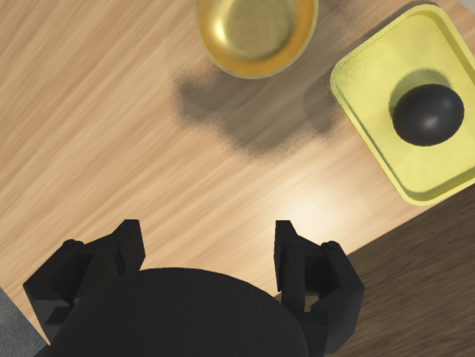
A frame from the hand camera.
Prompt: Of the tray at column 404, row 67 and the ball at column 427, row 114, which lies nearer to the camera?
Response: the ball

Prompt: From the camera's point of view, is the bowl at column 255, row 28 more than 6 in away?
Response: yes

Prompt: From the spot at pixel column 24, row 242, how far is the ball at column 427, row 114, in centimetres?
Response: 41.9 cm

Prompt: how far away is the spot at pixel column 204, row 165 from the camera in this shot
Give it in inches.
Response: 10.9 in

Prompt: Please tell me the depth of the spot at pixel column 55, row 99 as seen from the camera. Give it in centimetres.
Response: 29.9 cm

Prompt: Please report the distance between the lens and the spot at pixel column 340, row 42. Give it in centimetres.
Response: 22.9 cm

